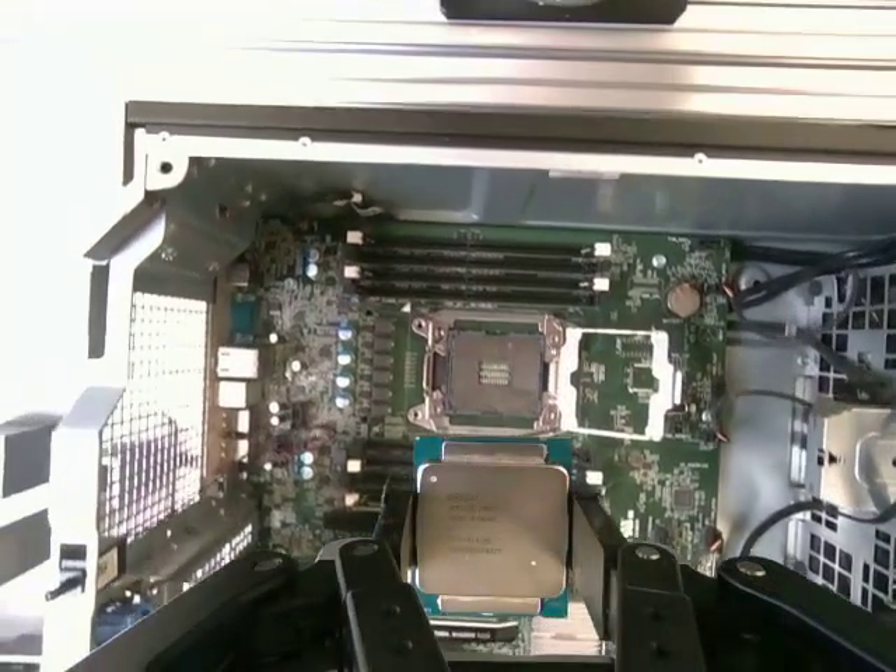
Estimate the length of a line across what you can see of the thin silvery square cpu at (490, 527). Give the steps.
Real size: about 4.8 cm
Edges: (489, 612), (492, 439)
Apparent size = sqrt((492 - 489)^2 + (612 - 439)^2) = 173 px
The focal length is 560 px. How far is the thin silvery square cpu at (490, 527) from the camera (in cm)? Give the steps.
Depth = focal length * real size / apparent size = 560 * 4.8 / 173 = 15.5 cm
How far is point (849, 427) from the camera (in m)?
0.261
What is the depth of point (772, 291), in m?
0.356
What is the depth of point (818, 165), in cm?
19.1
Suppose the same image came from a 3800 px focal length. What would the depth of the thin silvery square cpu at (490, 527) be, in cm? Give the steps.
Depth = focal length * real size / apparent size = 3800 * 4.8 / 173 = 105.4 cm
